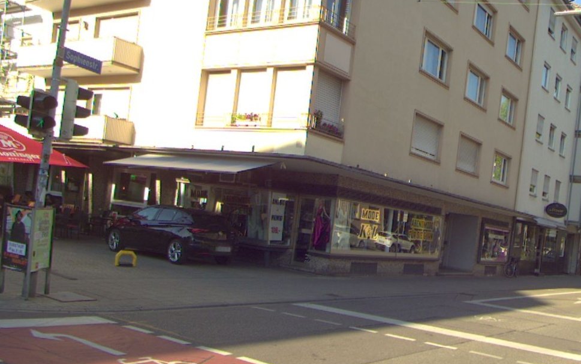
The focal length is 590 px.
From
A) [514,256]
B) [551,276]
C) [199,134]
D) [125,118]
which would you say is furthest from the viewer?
[551,276]

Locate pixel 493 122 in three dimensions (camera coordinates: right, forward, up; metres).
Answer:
(8.90, 25.29, 2.59)

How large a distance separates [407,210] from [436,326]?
9904 mm

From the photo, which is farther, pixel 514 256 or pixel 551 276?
pixel 551 276

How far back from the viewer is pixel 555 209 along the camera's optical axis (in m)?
31.4

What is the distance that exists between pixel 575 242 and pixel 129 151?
3118 centimetres

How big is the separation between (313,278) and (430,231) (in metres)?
7.45

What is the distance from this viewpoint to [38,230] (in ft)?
30.2

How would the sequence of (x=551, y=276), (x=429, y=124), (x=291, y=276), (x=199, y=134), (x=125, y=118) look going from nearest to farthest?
(x=291, y=276)
(x=199, y=134)
(x=429, y=124)
(x=125, y=118)
(x=551, y=276)

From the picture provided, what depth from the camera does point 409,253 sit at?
2081cm

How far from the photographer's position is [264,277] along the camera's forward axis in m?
15.4

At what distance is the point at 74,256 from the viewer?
49.9 feet

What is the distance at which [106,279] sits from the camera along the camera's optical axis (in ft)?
39.6

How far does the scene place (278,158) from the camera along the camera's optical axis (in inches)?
589

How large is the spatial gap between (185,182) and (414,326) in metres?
11.4

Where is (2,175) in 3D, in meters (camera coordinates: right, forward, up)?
(-12.38, 28.82, 0.19)

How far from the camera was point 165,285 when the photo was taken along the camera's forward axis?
12141 mm

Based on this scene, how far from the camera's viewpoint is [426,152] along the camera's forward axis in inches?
834

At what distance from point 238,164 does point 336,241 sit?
3.45 metres

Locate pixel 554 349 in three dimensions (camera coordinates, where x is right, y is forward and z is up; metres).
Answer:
(4.22, 8.77, -2.56)

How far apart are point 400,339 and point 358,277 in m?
9.51

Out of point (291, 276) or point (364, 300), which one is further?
point (291, 276)

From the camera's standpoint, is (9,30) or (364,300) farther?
(9,30)
